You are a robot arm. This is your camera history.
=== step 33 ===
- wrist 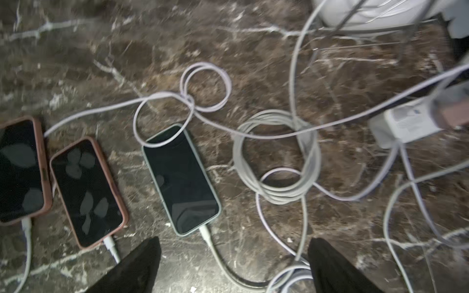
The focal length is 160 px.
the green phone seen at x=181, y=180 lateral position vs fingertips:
7.6 cm to the left.
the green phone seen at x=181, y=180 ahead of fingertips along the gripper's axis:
13.7 cm.
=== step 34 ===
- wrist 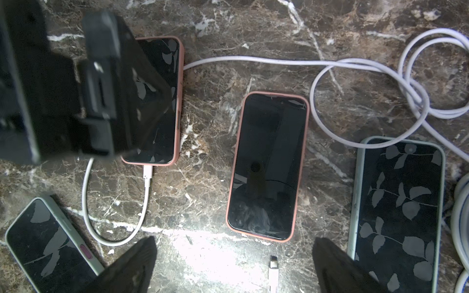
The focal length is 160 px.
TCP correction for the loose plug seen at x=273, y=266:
4.5 cm to the right / 9.8 cm down.
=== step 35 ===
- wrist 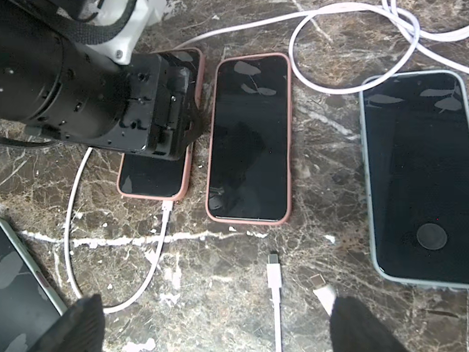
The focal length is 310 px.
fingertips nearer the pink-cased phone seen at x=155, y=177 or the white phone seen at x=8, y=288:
The pink-cased phone.
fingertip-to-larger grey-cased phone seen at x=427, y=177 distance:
21.1 cm.
